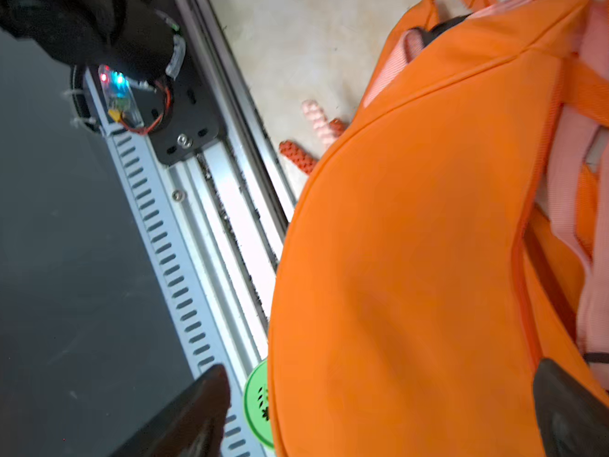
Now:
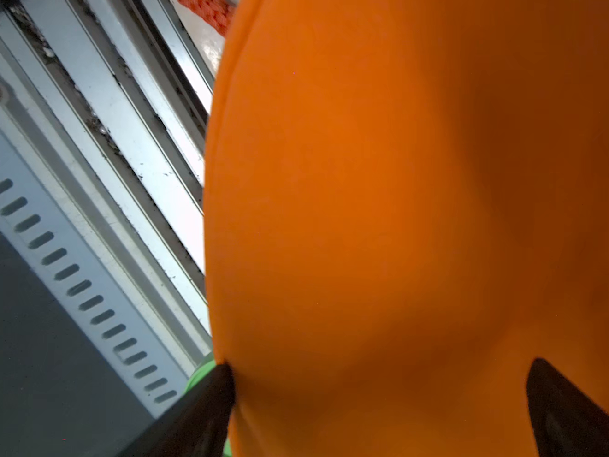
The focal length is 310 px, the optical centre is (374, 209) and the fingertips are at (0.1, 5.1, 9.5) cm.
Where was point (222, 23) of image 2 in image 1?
[301, 163]
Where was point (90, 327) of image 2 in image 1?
[188, 344]
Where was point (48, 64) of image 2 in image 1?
[207, 181]
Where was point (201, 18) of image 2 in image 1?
[290, 161]
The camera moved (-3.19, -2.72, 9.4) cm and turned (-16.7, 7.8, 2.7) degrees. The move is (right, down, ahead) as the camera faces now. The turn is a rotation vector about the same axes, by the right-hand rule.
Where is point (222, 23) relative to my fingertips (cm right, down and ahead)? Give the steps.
Same point in image 1: (301, 163)
Lens distortion: small, but non-square pixels can throw off triangulation
Depth by eye: about 15.3 cm
Right of the camera: about -7.5 cm
Down from the camera: about -8.6 cm
From the fingertips = (right, down, depth) - fingertips = (-7.5, -8.6, 15.3) - (0.1, 5.1, 9.5) = (-7.6, -13.7, 5.8) cm
Would closing now pinch that exact spot? no
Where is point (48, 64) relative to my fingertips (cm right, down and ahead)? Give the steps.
Same point in image 1: (207, 181)
Lens distortion: small
With the camera's turn undone = (207, 181) rotated by (16.7, -7.8, -2.7) degrees = (129, 88)
Disparity in x = 129 - 48 = 81 px
Pixels from centre = 129 - 374 = -245 px
Depth = (focal length * move right - pixels from centre * move ahead) / disparity = (310 * (-3.19) - (-245) * 9.4) / 81 = (-988.9 - (-2303)) / 81 = 1314.1 / 81 = 16.2 cm
Right of the camera: about -17.1 cm
Down from the camera: about -7.1 cm
From the fingertips = (right, down, depth) - fingertips = (-17.1, -7.1, 16.2) - (0.1, 5.1, 9.5) = (-17.2, -12.2, 6.7) cm
Would closing now pinch that exact spot? no
